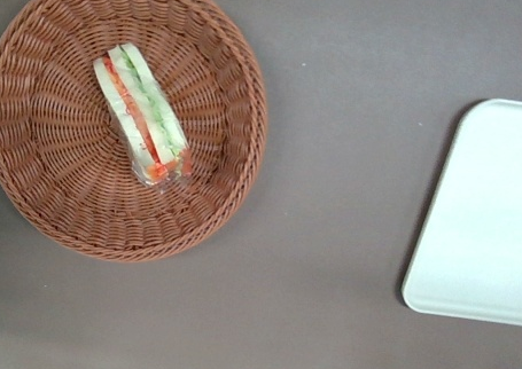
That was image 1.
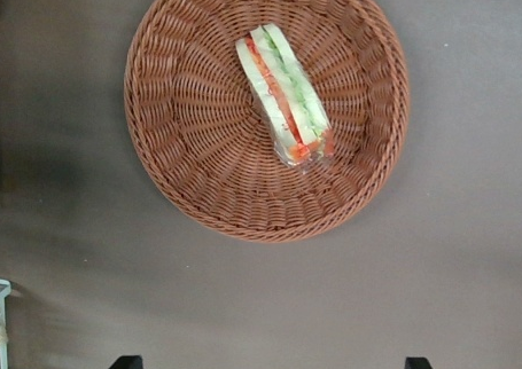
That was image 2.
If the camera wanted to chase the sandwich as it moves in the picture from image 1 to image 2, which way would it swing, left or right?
right
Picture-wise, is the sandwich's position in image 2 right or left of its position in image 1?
right
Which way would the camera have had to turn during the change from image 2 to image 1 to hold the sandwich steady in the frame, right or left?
left
